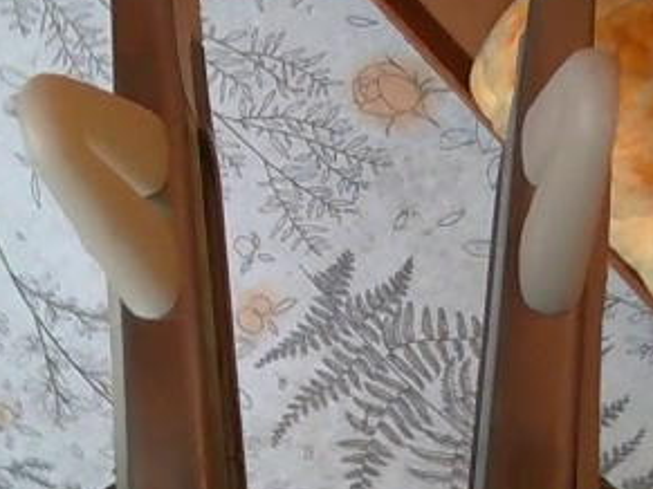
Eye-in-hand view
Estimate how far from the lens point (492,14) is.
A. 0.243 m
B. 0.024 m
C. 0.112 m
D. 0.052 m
A. 0.243 m
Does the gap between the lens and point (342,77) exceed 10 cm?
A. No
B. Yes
B. Yes
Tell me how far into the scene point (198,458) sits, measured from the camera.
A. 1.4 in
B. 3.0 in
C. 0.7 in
B. 3.0 in
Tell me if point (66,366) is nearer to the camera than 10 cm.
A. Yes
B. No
B. No
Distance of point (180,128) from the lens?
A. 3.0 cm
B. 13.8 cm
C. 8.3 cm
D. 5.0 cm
C. 8.3 cm
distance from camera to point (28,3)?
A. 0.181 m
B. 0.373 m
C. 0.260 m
C. 0.260 m
